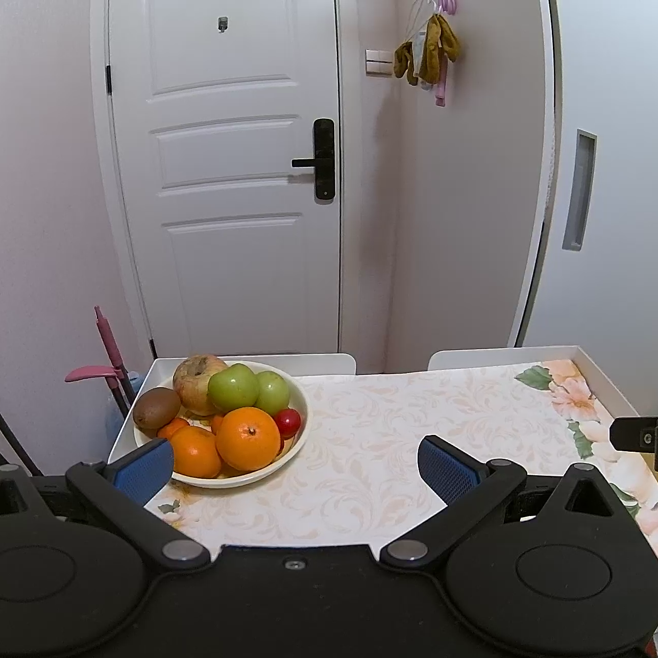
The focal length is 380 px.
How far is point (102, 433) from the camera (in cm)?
117.1
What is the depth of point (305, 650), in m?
0.04
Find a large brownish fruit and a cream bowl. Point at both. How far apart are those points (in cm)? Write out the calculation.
Large brownish fruit: pixel (196, 375), depth ≈ 42.8 cm
Cream bowl: pixel (293, 449), depth ≈ 37.4 cm
Offset in the image plane ≈ 13.2 cm
Depth offset = 42.8 - 37.4 = 5.4 cm
Straight-line distance = sqrt(offset in the image plane^2 + depth offset^2) = sqrt(13.2^2 + 5.4^2) = 14.3 cm
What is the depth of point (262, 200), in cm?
122.1
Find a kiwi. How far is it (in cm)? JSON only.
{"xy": [156, 407], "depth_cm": 38.9}
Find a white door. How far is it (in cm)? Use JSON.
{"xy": [229, 179], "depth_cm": 117.8}
